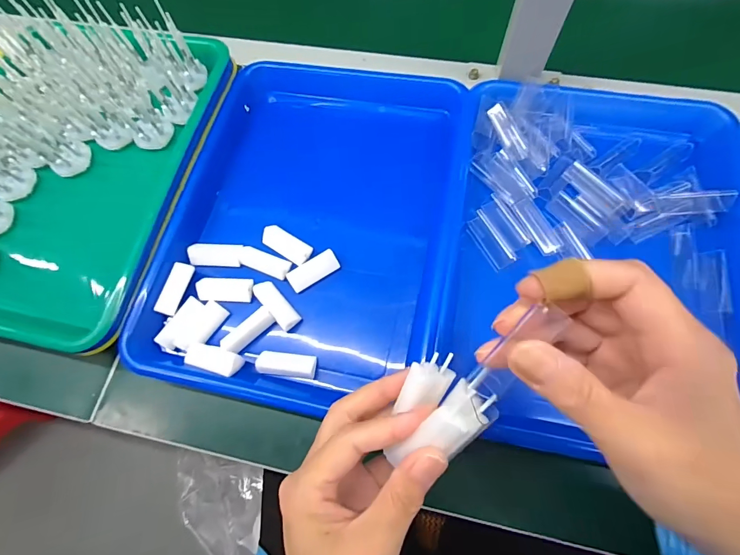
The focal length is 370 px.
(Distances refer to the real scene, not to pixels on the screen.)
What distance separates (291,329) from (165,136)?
240 mm

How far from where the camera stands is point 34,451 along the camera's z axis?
3.255ft

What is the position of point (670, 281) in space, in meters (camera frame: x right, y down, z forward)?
(0.258, 0.003, 0.321)

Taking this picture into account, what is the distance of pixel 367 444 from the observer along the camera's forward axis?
0.659 ft

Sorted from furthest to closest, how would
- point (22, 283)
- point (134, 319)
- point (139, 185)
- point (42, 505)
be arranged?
1. point (42, 505)
2. point (139, 185)
3. point (22, 283)
4. point (134, 319)

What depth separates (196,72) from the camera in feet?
1.30

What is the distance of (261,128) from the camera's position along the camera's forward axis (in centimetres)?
40.5

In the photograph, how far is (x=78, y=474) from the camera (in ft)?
3.60

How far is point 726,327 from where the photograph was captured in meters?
0.30

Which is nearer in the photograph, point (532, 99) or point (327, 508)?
point (327, 508)

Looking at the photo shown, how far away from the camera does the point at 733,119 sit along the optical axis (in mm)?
338

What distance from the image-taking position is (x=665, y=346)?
15.4 centimetres

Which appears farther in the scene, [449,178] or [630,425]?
[449,178]

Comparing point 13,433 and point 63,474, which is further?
point 63,474

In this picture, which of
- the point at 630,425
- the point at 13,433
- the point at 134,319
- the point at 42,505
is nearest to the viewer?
the point at 630,425

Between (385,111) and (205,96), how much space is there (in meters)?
0.18

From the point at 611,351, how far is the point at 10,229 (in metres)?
0.50

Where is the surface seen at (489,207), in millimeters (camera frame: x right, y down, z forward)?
(110, -65, 346)

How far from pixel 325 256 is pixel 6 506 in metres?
1.27

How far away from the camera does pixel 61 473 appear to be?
42.06 inches

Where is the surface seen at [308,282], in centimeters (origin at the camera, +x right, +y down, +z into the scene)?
(-5.5, 0.4, 33.0)

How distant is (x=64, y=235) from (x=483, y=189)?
409 millimetres

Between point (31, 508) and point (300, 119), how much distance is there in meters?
1.32
